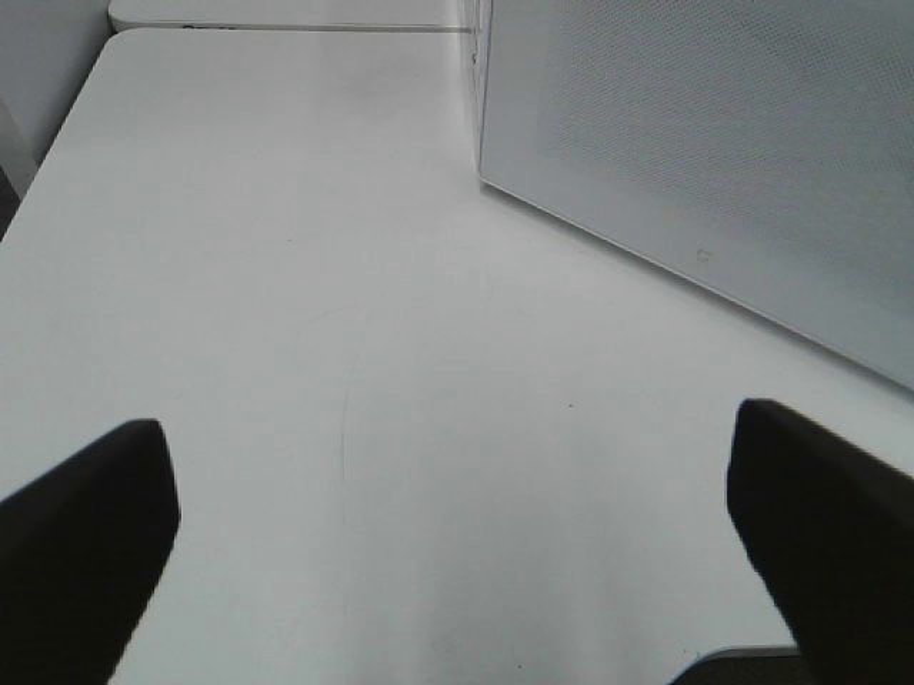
Input: The microwave at (729, 139) is to the right of the end effector, true? (yes/no)
Output: Yes
Input: Looking through the wrist camera, do I go up or down to face the microwave at (729, 139) head-on? Answer in a sentence.
Output: Pointing the TCP at the microwave at (729, 139) means moving it in the image up.
Input: what is distance of the microwave at (729, 139) to the camera
(Unit: mm) No need to be exact. Answer in a sentence.
Output: The image puts the microwave at (729, 139) at a depth of 385 millimetres.
